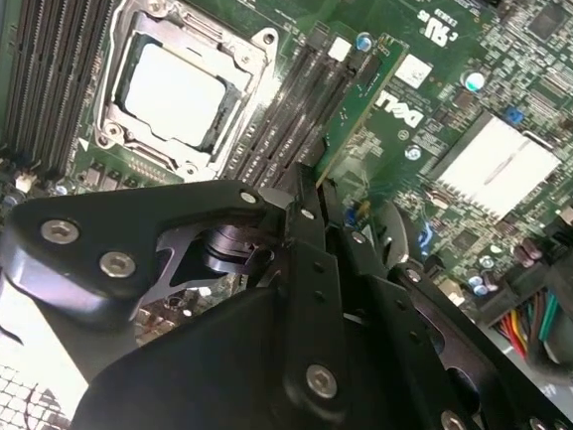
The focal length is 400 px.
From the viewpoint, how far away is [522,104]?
0.189m

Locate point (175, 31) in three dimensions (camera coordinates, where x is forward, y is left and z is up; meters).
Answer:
(0.179, 0.051, 0.085)

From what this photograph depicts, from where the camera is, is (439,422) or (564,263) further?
(564,263)

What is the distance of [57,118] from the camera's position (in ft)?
0.694

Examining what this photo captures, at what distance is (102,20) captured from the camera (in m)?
0.182

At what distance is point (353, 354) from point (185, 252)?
0.172 ft

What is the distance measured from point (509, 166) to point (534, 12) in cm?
6.9

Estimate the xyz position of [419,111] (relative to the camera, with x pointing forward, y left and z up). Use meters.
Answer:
(0.196, -0.066, 0.052)

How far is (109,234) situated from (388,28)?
0.508ft

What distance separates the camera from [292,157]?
0.692 ft

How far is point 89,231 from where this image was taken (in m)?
0.077

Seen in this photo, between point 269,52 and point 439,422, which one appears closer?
point 439,422

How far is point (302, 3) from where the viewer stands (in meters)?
0.174

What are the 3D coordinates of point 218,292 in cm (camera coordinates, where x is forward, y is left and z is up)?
(27.4, 4.7, -5.4)

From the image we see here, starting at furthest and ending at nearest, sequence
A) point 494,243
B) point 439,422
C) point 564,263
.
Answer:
1. point 494,243
2. point 564,263
3. point 439,422

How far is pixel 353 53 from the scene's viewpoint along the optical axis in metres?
0.168

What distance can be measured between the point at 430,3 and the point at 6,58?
0.209 m

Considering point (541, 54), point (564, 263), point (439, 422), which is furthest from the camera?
point (564, 263)

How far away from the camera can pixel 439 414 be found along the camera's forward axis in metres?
0.069

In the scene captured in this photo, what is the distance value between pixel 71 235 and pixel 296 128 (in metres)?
0.145

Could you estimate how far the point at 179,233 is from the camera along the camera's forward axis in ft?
0.314

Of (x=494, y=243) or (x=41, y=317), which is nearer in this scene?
(x=41, y=317)

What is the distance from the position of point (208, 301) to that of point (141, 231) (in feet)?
0.672
